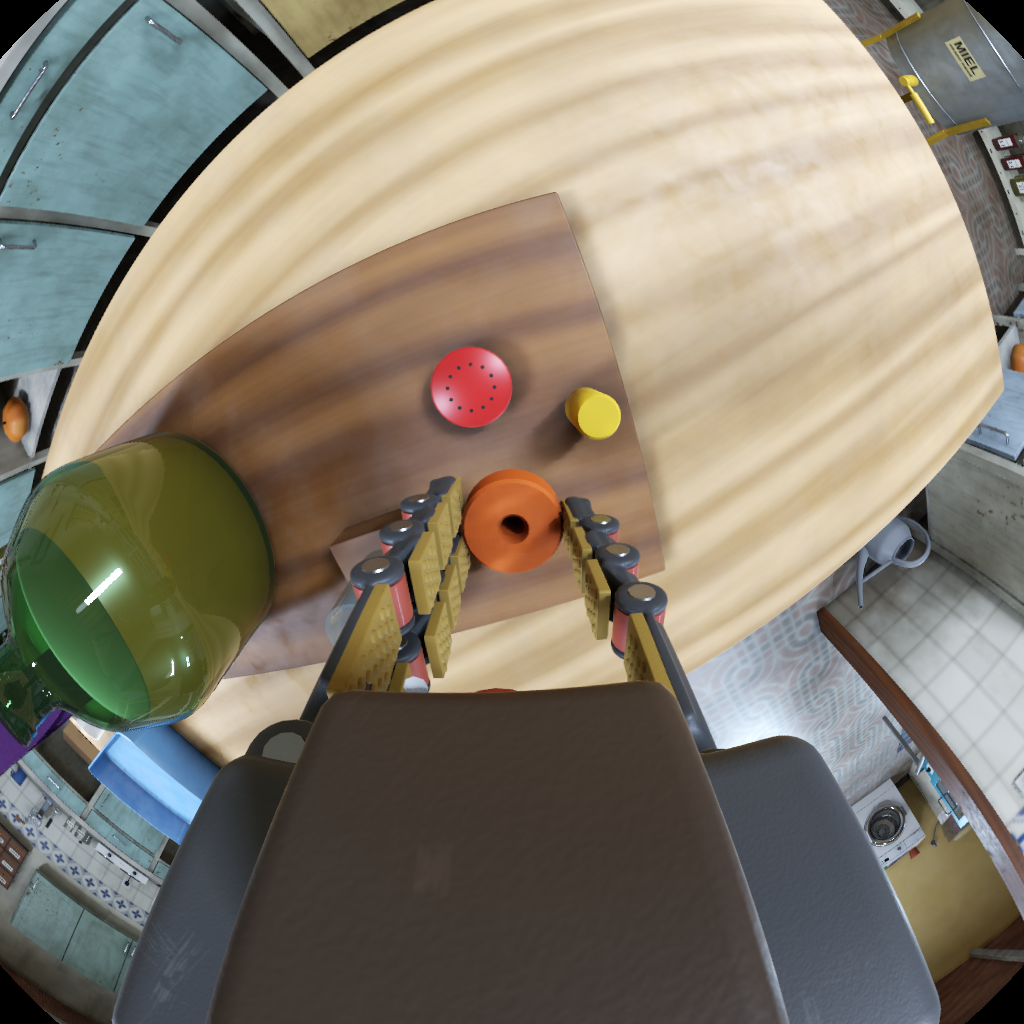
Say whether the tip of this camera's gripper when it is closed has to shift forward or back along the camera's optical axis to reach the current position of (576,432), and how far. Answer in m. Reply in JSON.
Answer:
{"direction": "forward", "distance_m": 0.073}

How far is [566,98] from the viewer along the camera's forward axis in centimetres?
16.8

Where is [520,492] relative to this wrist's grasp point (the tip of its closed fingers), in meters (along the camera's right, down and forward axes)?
(0.003, -0.019, 0.003)

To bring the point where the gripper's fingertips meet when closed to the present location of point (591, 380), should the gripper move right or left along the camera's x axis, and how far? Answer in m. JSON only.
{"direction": "right", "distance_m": 0.046}

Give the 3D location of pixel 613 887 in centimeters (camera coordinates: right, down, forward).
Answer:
(0.6, 2.1, 1.6)

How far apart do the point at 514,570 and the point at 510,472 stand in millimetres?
44

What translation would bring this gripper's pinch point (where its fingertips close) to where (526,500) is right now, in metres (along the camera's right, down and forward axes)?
(0.006, -0.016, 0.004)

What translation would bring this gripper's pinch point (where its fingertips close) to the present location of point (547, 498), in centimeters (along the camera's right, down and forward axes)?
(1.4, -1.7, 0.4)

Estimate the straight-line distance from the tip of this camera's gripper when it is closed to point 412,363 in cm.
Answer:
12.8

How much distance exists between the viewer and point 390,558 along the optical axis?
0.11m

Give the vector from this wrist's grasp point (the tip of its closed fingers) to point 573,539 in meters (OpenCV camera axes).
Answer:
(0.022, -0.001, -0.017)

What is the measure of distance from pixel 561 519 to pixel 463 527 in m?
0.04

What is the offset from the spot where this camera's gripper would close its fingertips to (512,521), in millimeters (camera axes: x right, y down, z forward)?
(0, -6, 31)

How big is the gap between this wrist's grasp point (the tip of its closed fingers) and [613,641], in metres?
0.07

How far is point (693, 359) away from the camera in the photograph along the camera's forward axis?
9.27 inches

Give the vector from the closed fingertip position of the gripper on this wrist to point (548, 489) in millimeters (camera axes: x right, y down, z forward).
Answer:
(15, -21, 8)

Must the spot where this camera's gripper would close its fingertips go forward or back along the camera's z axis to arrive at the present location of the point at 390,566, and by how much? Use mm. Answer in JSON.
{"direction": "back", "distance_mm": 65}

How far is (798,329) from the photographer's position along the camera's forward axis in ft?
0.73

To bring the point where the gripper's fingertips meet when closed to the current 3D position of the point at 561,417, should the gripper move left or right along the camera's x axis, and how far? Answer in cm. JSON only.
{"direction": "right", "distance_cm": 2.9}

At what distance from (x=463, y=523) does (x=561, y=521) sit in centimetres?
4.2
